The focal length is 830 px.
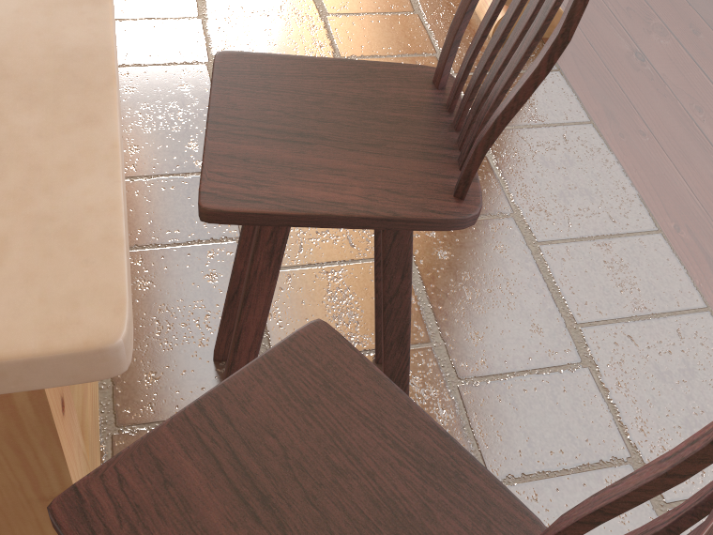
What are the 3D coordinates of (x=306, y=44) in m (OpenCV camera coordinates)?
(-0.18, -0.79, 2.95)

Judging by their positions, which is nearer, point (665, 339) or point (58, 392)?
point (58, 392)

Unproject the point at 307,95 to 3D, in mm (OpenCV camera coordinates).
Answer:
(-82, -286, 1376)

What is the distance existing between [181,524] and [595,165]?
2.13 metres

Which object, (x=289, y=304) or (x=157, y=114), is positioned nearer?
(x=289, y=304)

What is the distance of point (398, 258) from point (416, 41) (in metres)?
1.84

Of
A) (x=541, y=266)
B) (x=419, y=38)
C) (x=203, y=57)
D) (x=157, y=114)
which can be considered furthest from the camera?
(x=419, y=38)

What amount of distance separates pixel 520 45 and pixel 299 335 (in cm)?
50

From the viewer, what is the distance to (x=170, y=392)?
196 centimetres

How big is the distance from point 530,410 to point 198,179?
45.2 inches

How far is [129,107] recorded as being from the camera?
8.58 ft

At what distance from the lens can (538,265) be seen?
92.9 inches

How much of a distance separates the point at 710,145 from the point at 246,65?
1988 millimetres

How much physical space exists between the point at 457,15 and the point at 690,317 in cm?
133

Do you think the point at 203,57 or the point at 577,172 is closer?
the point at 577,172

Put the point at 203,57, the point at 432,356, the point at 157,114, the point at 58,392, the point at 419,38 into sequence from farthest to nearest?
1. the point at 419,38
2. the point at 203,57
3. the point at 157,114
4. the point at 432,356
5. the point at 58,392

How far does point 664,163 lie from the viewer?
2.73 metres

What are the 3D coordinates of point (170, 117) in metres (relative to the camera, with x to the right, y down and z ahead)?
(-0.58, -0.47, 2.60)

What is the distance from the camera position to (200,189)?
1205mm

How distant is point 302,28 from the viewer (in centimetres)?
301

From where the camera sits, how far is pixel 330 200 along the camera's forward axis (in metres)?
1.22

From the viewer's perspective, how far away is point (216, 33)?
2931 millimetres

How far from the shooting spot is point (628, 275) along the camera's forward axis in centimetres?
237
